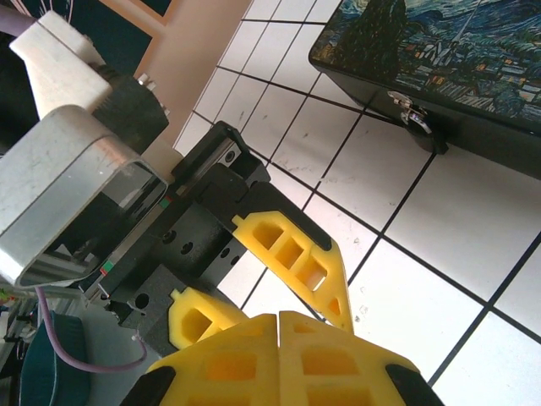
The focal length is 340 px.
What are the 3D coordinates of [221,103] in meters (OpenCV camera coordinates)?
(-0.087, -0.185, 0.599)

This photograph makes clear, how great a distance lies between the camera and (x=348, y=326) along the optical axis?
5.14 inches

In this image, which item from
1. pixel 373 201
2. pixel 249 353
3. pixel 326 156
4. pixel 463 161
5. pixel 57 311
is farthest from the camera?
pixel 57 311

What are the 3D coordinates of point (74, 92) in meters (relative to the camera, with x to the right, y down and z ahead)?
(-0.053, -0.031, 0.090)

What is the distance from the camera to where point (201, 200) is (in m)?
0.137

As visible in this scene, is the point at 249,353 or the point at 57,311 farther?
the point at 57,311

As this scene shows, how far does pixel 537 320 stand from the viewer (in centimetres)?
21.0

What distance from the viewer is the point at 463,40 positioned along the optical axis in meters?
0.210

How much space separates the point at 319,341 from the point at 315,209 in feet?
0.984

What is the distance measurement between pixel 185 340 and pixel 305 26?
0.489 m

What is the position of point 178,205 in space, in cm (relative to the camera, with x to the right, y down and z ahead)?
(-3.8, -0.1, 13.8)

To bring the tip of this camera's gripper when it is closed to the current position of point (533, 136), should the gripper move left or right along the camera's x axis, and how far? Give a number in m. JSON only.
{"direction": "right", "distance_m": 0.133}

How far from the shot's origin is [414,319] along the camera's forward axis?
262mm

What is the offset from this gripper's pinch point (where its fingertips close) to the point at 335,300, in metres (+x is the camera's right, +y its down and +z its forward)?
(0.024, 0.003, 0.040)

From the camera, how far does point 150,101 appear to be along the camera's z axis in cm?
9.5

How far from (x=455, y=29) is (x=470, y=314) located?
0.640 ft

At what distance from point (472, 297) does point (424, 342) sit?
0.049 meters

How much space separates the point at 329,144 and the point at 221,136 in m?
0.251

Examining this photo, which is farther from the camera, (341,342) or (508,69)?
(508,69)

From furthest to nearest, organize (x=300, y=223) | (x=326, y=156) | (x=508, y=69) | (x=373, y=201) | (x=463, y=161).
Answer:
1. (x=326, y=156)
2. (x=373, y=201)
3. (x=463, y=161)
4. (x=508, y=69)
5. (x=300, y=223)

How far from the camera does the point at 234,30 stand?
2.166 feet

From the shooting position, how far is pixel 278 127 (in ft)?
1.511

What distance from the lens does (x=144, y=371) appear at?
505mm

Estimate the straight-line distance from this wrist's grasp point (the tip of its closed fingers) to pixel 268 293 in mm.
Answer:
293

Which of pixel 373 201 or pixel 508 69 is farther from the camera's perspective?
pixel 373 201

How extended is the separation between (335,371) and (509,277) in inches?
8.49

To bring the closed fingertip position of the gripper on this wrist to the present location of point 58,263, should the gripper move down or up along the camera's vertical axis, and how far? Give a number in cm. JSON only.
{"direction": "up", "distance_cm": 1.9}
